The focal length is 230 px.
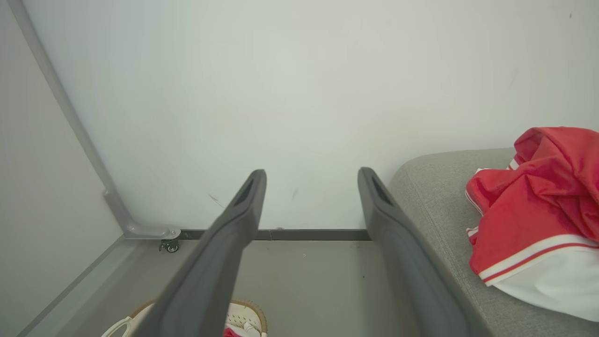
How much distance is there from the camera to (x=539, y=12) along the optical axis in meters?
0.39

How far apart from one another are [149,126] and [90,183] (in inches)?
10.76

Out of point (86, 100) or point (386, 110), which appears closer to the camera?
point (386, 110)

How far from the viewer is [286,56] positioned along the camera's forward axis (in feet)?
1.63

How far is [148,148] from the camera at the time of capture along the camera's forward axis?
66.7cm

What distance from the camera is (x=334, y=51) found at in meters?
0.48

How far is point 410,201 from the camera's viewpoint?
0.40 m

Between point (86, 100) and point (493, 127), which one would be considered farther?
point (86, 100)

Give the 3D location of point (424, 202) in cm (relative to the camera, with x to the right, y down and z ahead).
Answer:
(20.3, 5.9, 37.2)

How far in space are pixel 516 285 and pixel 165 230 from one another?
0.87m

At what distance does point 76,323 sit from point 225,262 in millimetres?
880

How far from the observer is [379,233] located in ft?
0.27

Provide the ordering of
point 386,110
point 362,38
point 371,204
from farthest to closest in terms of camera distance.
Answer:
point 386,110 → point 362,38 → point 371,204

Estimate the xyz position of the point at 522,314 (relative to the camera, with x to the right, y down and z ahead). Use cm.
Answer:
(20.9, 13.9, 20.2)

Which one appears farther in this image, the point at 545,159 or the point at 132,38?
the point at 132,38

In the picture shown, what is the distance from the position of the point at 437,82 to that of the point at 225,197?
634 mm

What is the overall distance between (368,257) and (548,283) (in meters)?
0.51

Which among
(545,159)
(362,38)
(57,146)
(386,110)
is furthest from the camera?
(57,146)

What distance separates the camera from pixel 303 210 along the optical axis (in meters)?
0.71

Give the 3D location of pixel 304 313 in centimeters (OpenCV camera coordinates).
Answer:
(1.4, 36.4, 56.4)

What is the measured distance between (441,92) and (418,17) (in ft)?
0.51

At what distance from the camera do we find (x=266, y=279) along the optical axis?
0.66 m

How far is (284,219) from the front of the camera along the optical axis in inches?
28.87
